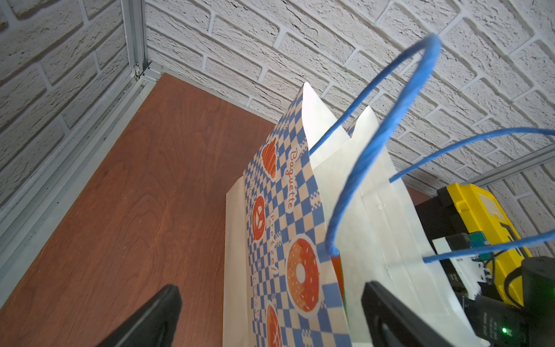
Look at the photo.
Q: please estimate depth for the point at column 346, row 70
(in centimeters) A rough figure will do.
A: 49
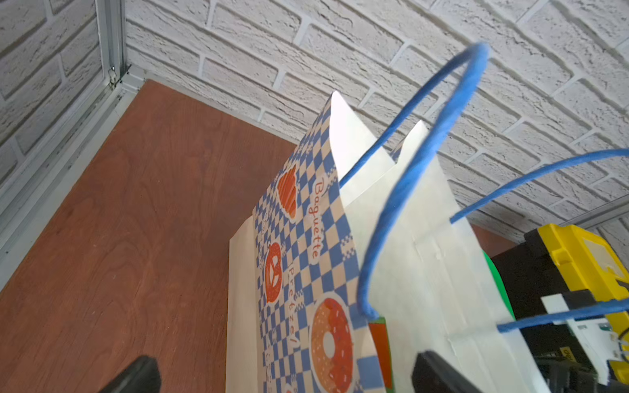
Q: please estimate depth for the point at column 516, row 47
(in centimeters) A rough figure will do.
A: 50
